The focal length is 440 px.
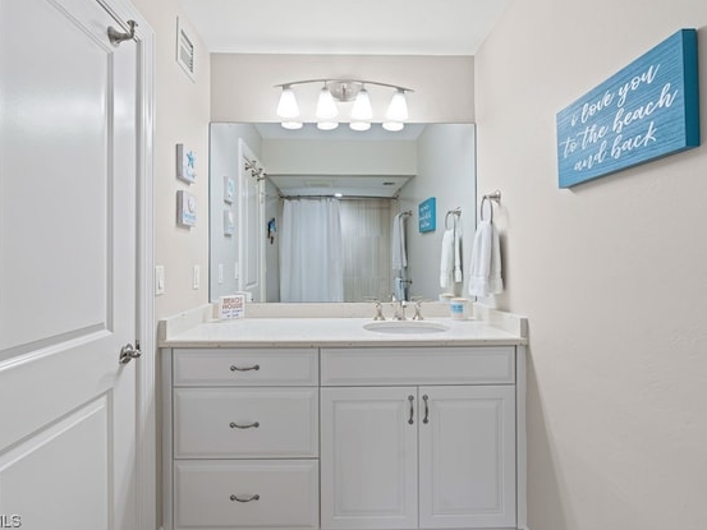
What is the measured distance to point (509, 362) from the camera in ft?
5.97

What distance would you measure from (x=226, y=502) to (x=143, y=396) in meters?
0.56

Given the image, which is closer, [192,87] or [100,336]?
[100,336]

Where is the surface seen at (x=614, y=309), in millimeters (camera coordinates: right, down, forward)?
(720, 124, 1233)

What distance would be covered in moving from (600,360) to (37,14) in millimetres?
1734

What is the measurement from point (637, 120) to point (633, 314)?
0.49 metres

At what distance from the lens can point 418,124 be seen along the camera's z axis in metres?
2.50

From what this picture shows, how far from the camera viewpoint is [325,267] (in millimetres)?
2498

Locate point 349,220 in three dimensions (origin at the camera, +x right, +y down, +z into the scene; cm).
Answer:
(-2, -26, 251)

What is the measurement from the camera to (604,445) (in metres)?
1.30

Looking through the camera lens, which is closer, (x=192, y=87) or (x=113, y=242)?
(x=113, y=242)

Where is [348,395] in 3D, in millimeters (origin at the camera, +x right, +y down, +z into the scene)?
(-22, 527, 1772)

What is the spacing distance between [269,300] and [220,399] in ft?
2.66

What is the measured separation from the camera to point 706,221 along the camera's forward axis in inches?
36.6

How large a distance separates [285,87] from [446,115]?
3.00 feet

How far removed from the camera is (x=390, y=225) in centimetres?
253

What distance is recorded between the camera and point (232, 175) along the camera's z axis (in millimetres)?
2426

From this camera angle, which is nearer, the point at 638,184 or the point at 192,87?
the point at 638,184

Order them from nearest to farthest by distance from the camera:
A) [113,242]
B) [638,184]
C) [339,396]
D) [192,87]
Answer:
[638,184] → [113,242] → [339,396] → [192,87]

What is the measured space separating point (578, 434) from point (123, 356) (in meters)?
1.50

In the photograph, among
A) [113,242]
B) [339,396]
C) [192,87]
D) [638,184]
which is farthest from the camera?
[192,87]

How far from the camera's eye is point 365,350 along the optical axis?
70.0 inches

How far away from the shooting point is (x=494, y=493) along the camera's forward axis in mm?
1803
